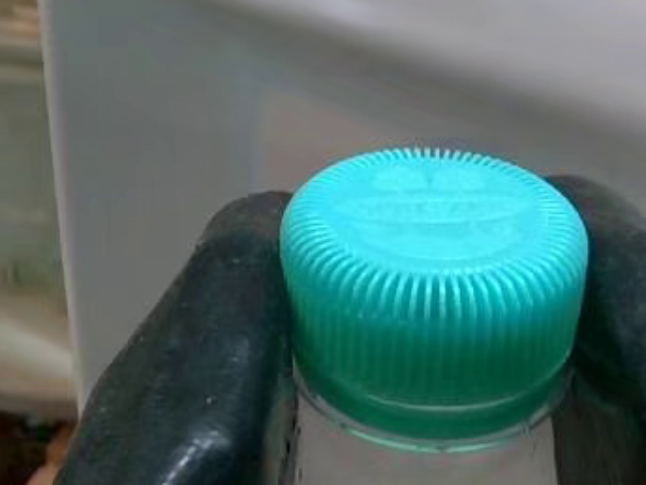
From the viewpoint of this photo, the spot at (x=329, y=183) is 3 in away.
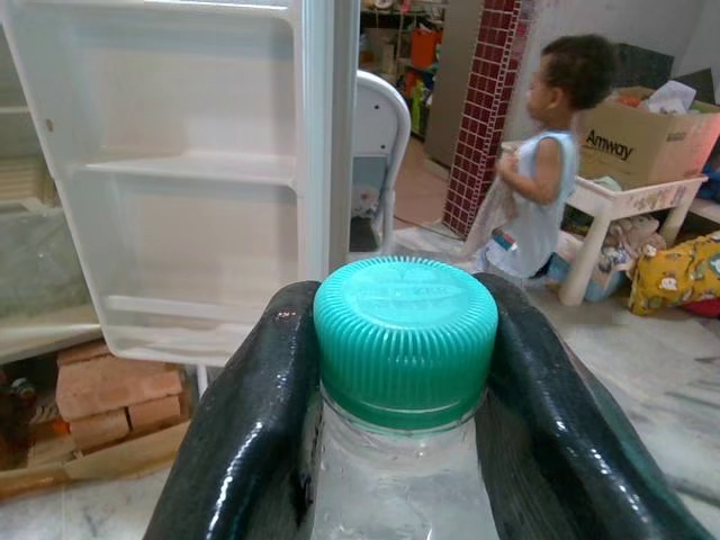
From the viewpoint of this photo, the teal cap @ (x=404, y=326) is 3 in away.
